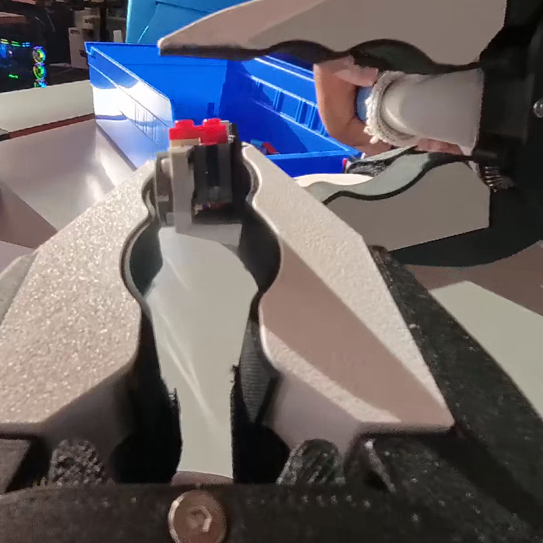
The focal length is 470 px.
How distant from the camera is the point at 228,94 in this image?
0.64m

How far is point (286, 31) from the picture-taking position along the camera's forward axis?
120 millimetres

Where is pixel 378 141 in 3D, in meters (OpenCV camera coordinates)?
(0.046, -0.060, 0.211)

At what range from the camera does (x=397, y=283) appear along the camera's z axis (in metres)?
0.09

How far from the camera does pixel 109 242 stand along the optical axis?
0.09 meters

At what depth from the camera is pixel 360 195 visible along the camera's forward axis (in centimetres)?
14.9

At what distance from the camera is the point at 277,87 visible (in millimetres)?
558

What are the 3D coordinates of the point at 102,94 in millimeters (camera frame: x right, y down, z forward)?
(-207, -218, 516)

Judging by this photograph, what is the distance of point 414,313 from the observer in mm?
87

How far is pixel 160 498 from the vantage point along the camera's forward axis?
0.181 feet

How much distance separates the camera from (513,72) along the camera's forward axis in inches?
5.98

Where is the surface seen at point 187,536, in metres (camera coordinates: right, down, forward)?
(-0.010, 0.029, 0.056)
